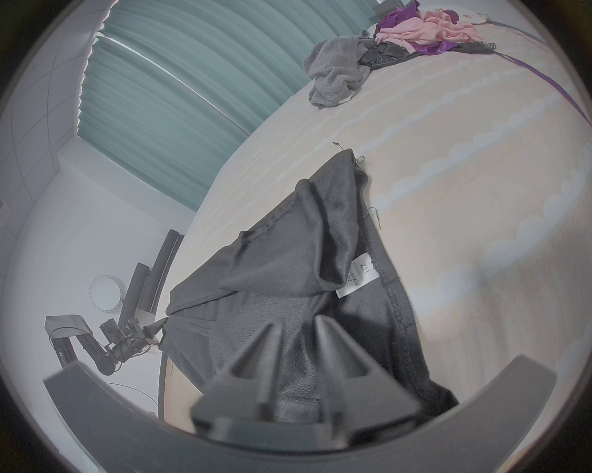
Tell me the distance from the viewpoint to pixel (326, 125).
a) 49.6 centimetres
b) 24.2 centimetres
b)
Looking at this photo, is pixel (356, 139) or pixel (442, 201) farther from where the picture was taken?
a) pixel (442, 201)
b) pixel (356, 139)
b)
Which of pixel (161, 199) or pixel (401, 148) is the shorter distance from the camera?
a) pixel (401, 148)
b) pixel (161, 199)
a)
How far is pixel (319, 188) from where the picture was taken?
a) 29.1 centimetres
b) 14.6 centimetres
b)
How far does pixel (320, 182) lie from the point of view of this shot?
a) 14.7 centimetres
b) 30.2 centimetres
a)
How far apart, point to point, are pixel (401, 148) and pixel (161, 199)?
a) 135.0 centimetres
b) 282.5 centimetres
b)
